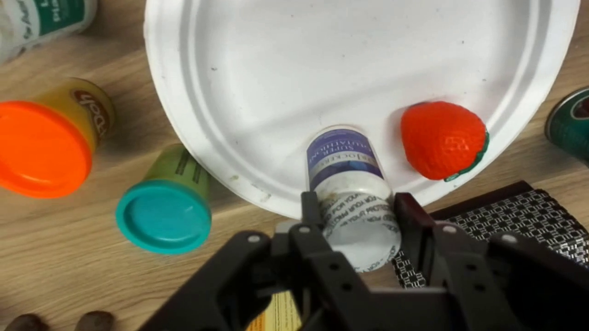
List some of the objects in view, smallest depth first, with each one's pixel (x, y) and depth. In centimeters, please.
1. orange lid Play-Doh container: [49, 141]; 15.9 cm
2. red plastic strawberry: [441, 140]; 18.3 cm
3. green can: [168, 211]; 18.5 cm
4. white oval plate: [245, 86]; 19.6 cm
5. black patterned box: [532, 213]; 22.4 cm

